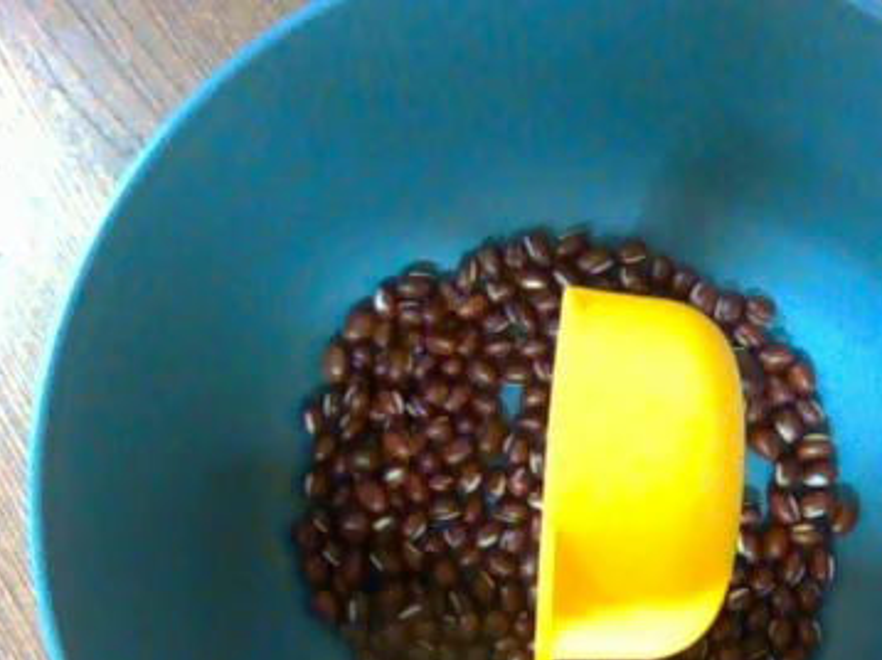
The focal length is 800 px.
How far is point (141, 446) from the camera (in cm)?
14.1
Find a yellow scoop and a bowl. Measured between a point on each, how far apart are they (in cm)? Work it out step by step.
Yellow scoop: pixel (646, 454), depth ≈ 11.2 cm
Bowl: pixel (777, 134), depth ≈ 14.8 cm
Gap across the image ≈ 6.5 cm
Depth gap = 14.8 - 11.2 = 3.6 cm
Total distance = sqrt(gap across the image^2 + depth gap^2) = sqrt(6.5^2 + 3.6^2) = 7.4 cm
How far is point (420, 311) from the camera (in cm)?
17.8
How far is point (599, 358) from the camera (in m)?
0.11
